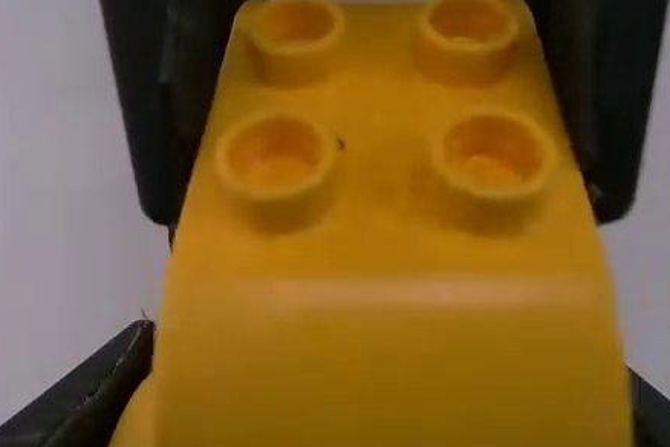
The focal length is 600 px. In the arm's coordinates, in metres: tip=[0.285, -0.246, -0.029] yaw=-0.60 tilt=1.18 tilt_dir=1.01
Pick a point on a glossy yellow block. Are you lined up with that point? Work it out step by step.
Glossy yellow block: pixel (390, 322)
Where the gripper would land if it went straight down: (340, 357)
Gap right in the image ≈ 0.009 m
Gap up in the image ≈ -0.019 m (as if seen from straight overhead; perspective puts the point's pixel above the landing spot)
Image right, in the arm's axes = (cos(yaw), sin(yaw)) = (cos(-0.60), sin(-0.60)) = (0.825, -0.565)
Image up, in the arm's axes = (-sin(yaw), cos(yaw)) = (0.565, 0.825)
Move = gap right * image right + gap up * image up = 0.009 * (0.825, -0.565) + (-0.019) * (0.565, 0.825) = (-0.003, -0.021) m
New position = tip + move = (0.285, -0.246) + (-0.003, -0.021) = (0.282, -0.267) m
Length of the move = sqrt((-0.003)^2 + (-0.021)^2) = 0.021 m
Lined up (within 0.02 m)? 0.021 >= 0.02, so no
